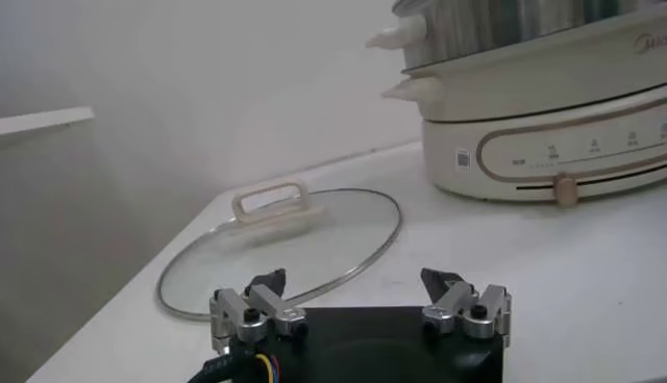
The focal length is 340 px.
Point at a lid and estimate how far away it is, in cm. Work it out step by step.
Location: (318, 234)
Opposite edges: (169, 264), (401, 223)
Apparent size = √((401 − 169)² + (264 − 223)²) = 236 px
Real size ≈ 29.1 cm
Distance = focal length × real size / apparent size = 340 × 29.1 / 236 = 41.9 cm
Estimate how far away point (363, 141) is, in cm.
73.0
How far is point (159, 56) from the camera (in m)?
0.681
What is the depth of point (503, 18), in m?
0.274
